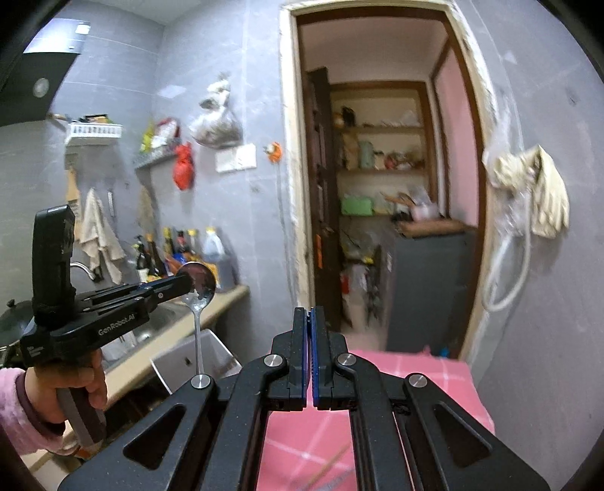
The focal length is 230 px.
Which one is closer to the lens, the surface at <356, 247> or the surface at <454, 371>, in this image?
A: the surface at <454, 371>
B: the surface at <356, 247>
A

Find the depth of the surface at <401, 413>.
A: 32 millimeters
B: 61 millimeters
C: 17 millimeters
B

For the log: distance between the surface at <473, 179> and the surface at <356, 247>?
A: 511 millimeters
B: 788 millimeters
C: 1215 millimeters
C

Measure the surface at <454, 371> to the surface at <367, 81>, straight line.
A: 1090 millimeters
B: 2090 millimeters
B

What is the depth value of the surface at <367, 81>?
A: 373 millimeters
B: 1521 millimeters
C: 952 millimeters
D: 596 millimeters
B

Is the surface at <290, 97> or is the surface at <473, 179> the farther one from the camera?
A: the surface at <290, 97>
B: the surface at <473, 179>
B

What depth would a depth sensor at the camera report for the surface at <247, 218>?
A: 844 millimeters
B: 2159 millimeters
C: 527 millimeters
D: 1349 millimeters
A

